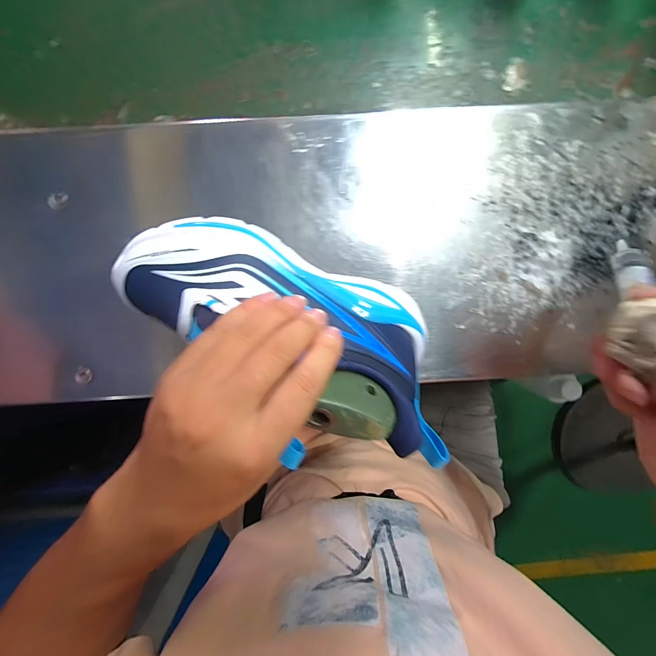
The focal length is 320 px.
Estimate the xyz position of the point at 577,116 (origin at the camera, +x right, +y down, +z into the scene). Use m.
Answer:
(0.211, -0.178, 0.267)

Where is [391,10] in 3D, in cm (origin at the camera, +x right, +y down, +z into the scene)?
(5.7, -28.6, 28.5)

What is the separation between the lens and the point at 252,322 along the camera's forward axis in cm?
16.9

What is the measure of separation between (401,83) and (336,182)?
0.115 m

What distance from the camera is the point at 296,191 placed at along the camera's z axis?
0.896ft

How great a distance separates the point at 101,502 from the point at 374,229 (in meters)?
0.269

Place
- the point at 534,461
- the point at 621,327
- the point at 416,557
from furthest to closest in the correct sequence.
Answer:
the point at 534,461, the point at 416,557, the point at 621,327

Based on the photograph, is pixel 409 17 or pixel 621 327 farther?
pixel 409 17

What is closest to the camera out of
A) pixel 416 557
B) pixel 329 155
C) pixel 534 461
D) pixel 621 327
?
pixel 621 327

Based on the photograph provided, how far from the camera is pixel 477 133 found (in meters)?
0.277

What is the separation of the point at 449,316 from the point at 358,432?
0.524 ft

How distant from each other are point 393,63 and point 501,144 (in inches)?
4.88

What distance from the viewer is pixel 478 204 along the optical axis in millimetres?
279

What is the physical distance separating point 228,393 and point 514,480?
1260 millimetres

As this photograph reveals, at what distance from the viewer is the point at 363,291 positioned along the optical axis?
22.4 centimetres

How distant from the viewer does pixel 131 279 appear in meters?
0.219

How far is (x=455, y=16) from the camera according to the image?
0.284 meters

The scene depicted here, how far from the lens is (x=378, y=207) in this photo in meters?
0.281

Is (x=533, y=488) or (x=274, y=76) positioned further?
(x=533, y=488)

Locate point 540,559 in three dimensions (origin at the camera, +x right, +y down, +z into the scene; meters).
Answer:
(0.690, 0.753, 1.030)

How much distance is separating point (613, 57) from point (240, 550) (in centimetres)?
55.7

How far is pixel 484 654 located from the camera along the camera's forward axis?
0.192 m

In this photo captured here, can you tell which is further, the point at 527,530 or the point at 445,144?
the point at 527,530
